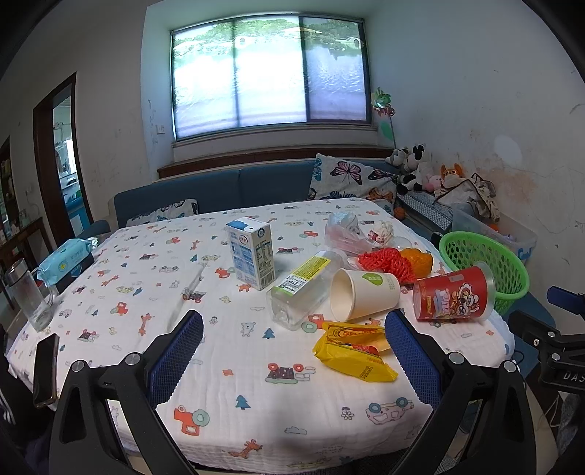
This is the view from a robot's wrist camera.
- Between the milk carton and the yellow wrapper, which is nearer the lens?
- The yellow wrapper
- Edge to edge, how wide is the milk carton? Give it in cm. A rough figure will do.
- 7 cm
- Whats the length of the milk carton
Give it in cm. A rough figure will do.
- 12 cm
